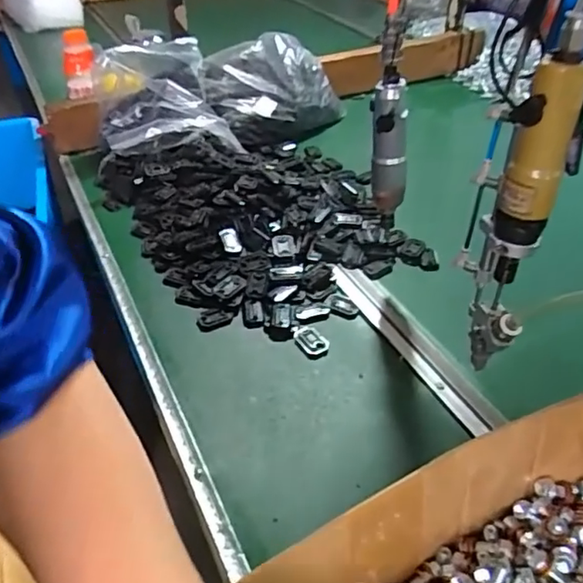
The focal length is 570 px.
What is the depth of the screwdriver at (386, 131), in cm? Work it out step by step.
Edges: (389, 35), (388, 227)
Physical span across the line of sight ≈ 21.5 cm
Apparent span = √((389 - 388)² + (227 - 35)²) = 192 px
Depth = focal length · physical span / apparent span = 570 · 21.5 / 192 = 63.8 cm
